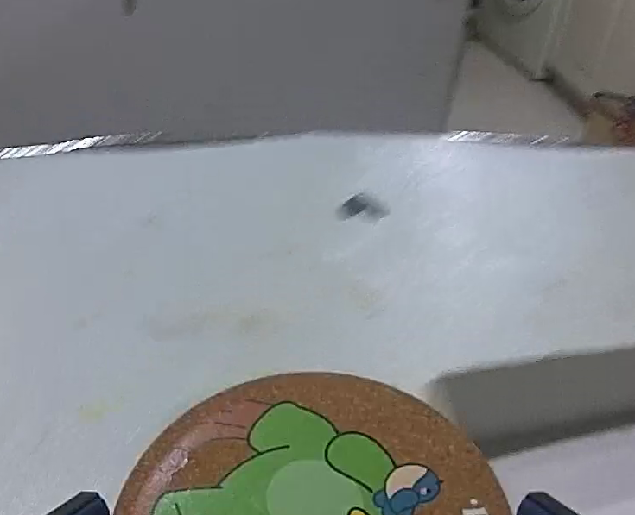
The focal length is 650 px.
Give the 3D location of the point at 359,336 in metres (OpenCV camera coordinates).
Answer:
(0.022, 0.041, 0.333)

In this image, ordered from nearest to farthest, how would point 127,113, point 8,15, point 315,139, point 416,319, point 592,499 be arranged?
point 592,499
point 416,319
point 315,139
point 8,15
point 127,113

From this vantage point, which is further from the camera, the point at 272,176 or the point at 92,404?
the point at 272,176

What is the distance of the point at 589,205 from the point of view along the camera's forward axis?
46.9 cm

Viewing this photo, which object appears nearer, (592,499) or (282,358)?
(592,499)

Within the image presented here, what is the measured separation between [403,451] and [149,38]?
0.980 metres

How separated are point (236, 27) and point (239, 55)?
5.1 cm

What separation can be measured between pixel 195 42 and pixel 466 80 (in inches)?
68.79

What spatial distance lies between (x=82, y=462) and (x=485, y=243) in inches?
11.00

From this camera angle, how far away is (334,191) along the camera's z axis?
0.433m

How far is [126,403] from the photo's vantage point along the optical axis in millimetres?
283

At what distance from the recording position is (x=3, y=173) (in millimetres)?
416

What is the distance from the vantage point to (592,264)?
1.346 ft

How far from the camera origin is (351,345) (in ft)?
1.075

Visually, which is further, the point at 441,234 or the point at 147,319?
the point at 441,234

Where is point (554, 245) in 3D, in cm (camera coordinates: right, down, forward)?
(16.1, -1.1, 42.1)

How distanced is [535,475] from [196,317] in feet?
0.610

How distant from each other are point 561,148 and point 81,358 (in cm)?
43.0

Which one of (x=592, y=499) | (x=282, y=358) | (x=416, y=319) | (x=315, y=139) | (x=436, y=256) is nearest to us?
(x=592, y=499)

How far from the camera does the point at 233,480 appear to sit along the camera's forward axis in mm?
124

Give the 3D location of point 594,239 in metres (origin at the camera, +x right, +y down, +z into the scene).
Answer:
(0.198, -0.017, 0.434)

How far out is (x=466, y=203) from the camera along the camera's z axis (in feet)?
1.455

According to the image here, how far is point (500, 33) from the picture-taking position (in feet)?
9.300
